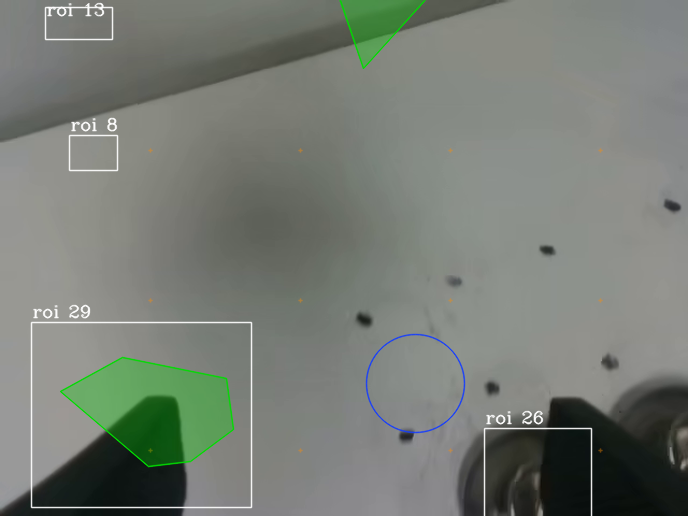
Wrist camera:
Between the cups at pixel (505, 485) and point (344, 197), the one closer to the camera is the cups at pixel (505, 485).
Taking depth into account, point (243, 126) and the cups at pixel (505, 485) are 31.2 cm apart.
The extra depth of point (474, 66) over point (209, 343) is 7.2 cm.
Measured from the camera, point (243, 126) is 50.1 cm away.
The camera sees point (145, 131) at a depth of 50.2 cm.
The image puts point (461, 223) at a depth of 46.7 cm.
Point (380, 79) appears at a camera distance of 51.3 cm.
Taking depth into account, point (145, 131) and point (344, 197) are 16.2 cm apart.
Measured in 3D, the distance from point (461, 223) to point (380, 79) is 13.5 cm.
